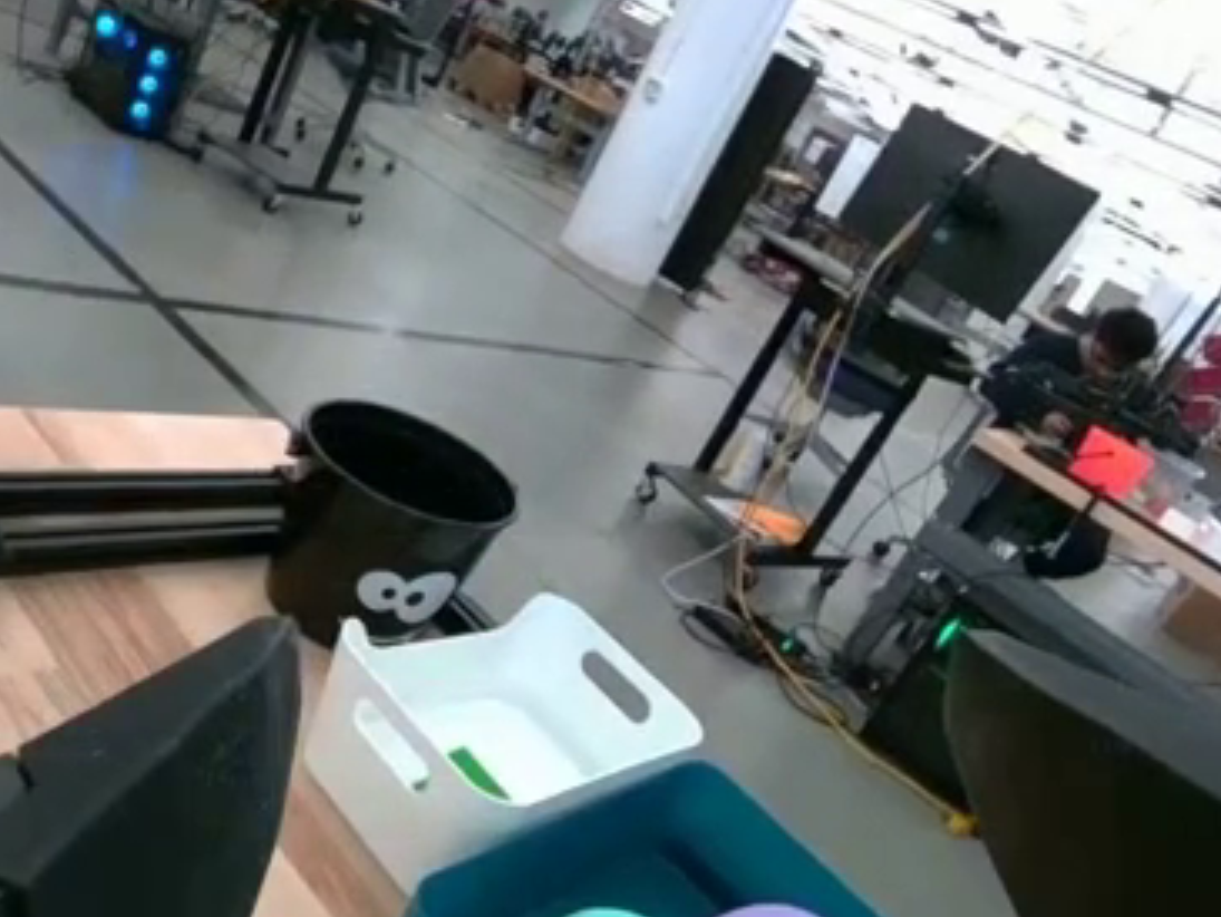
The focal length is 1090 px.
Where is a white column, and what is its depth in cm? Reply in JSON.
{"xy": [707, 61], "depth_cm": 546.2}
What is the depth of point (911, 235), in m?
3.200
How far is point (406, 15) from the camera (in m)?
5.493
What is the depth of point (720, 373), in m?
5.995
